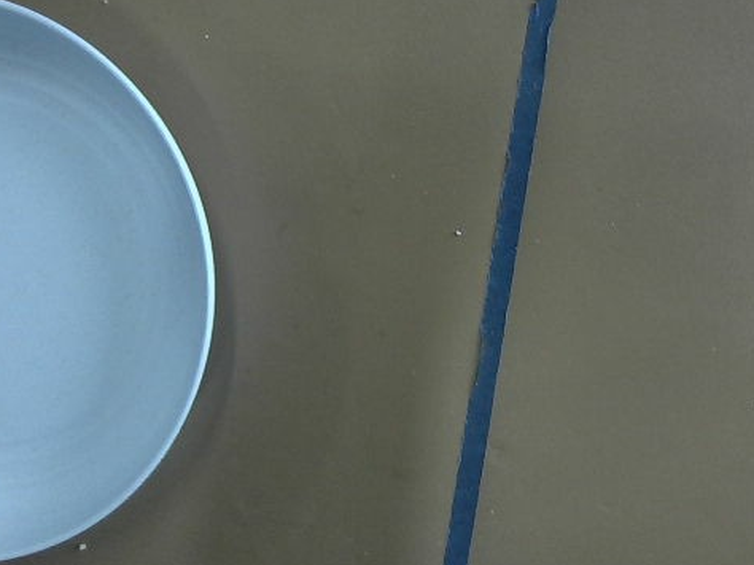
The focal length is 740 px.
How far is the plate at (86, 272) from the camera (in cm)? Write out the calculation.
True span ≈ 19.0 cm
Edge pixels: (85, 43), (85, 529)
Apparent span = 529 - 43 = 486 px
Depth = focal length × true span / apparent span = 740 × 19.0 / 486 = 28.9 cm
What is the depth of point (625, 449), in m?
0.301
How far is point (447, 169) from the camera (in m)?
0.300
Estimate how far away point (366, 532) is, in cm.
31.0
